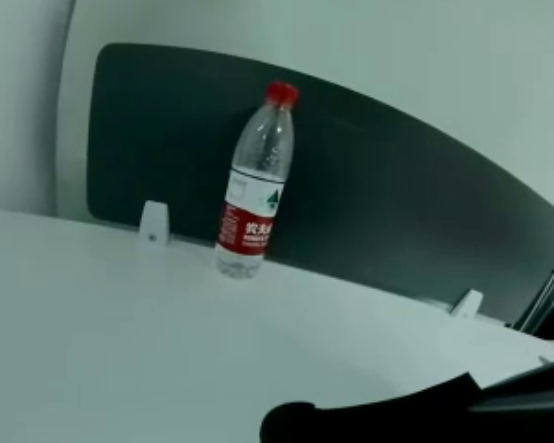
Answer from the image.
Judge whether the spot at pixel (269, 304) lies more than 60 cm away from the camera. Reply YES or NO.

NO

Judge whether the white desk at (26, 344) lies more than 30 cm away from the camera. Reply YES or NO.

NO

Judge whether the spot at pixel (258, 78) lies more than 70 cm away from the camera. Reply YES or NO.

NO

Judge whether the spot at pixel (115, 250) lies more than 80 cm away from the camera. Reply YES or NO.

NO

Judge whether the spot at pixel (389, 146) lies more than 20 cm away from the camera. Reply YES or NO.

YES

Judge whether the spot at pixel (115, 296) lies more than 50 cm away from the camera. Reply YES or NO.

NO

